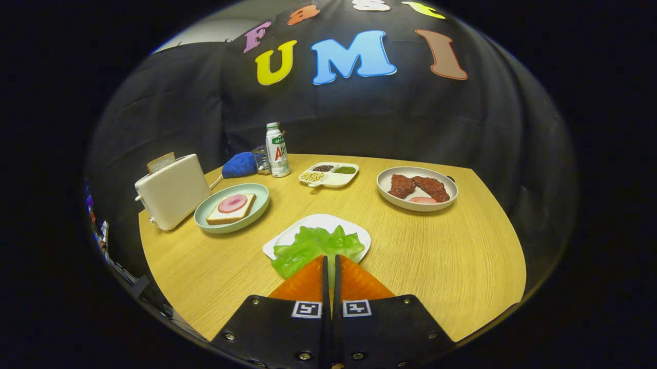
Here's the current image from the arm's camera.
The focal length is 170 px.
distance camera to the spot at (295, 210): 36.8 centimetres.
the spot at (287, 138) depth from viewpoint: 78.3 centimetres.
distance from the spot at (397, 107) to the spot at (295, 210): 51.1 centimetres.
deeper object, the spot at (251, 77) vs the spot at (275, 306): The spot at (251, 77).
